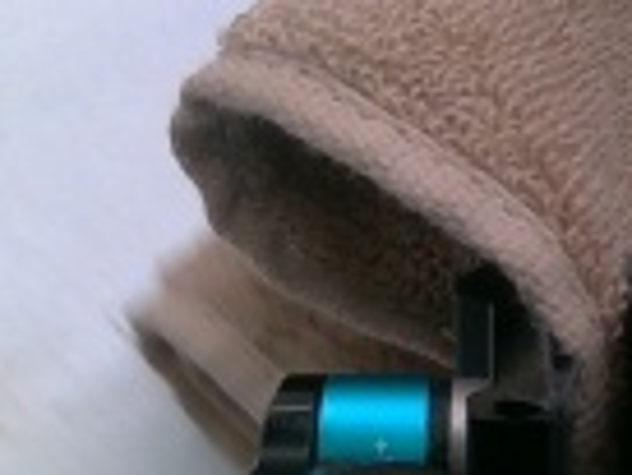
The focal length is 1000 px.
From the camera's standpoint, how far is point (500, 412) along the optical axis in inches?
3.10

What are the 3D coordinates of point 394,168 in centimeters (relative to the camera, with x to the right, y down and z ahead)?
(0.8, -0.7, 9.7)

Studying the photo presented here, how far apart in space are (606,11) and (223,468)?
3.53 inches

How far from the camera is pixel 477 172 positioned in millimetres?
101

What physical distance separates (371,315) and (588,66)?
0.041m

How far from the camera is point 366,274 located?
0.128 metres

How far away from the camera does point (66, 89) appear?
223 millimetres

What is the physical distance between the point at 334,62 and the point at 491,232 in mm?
25

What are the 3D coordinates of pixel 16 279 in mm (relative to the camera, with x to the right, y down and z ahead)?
(-52, 8, 190)

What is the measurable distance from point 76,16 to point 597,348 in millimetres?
175

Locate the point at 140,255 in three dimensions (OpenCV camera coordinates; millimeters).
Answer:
(-31, 4, 191)

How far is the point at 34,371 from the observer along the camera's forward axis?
6.95 inches

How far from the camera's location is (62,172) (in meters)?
0.207

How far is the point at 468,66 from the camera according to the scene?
0.107 meters

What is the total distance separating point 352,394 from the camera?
0.281ft

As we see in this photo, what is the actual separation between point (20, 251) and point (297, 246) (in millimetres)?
80

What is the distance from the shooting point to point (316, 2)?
0.365ft
